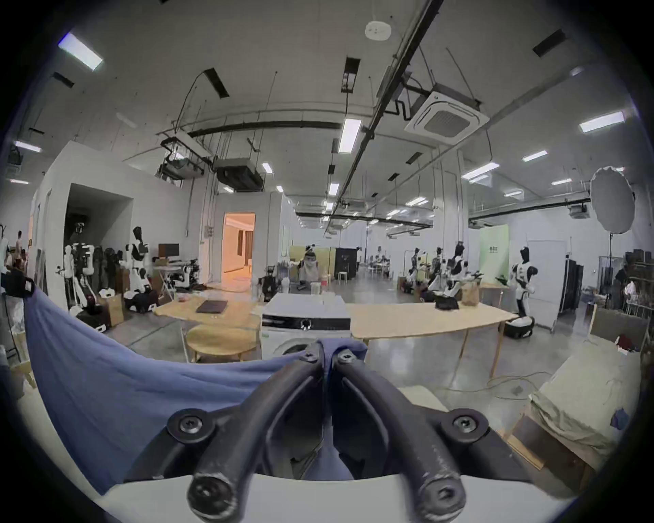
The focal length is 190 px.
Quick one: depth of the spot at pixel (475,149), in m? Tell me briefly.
Close to 4.72 metres.
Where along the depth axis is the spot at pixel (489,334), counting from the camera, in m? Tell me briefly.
About 2.44 metres.
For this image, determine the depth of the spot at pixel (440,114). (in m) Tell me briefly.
Close to 1.89 metres.
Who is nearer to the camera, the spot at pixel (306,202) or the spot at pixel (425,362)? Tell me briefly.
The spot at pixel (425,362) is closest.
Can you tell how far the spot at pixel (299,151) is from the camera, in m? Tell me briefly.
It's roughly 6.92 metres from the lens.
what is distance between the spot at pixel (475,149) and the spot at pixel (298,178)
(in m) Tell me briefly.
My estimate is 7.84 metres.
